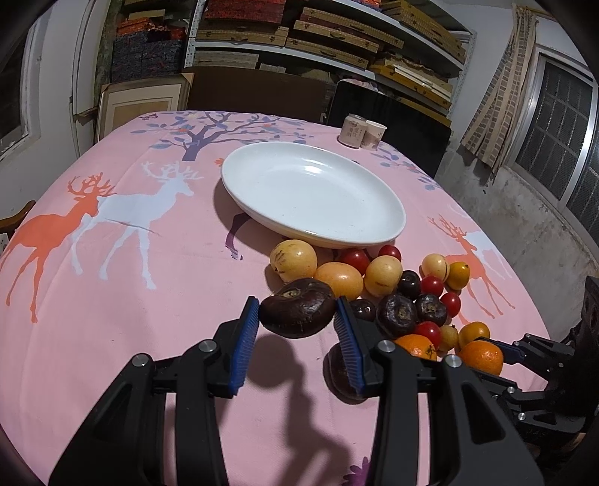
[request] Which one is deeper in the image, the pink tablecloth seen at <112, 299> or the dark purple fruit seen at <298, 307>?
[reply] pink tablecloth
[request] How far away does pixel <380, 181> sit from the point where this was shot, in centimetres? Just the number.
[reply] 35.8
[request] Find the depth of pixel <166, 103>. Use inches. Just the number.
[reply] 39.2
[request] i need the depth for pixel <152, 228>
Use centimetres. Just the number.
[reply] 20.7
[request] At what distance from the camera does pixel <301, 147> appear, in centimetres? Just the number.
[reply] 38.5
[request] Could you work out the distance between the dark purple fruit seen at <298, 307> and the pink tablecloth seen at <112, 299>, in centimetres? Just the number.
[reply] 15.4
